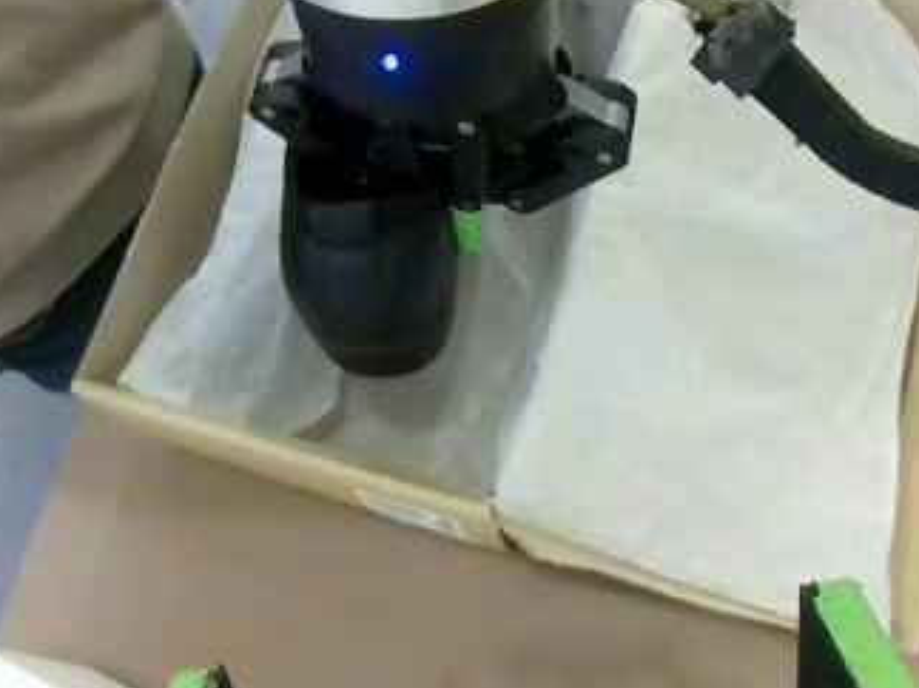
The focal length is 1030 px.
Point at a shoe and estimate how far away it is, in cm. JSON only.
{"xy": [368, 251], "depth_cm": 36.4}
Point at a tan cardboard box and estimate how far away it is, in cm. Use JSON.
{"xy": [172, 243], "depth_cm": 52.1}
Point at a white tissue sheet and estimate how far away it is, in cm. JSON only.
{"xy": [704, 436], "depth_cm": 45.4}
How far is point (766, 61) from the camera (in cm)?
25.7
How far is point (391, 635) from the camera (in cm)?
52.0
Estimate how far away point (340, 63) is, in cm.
26.5
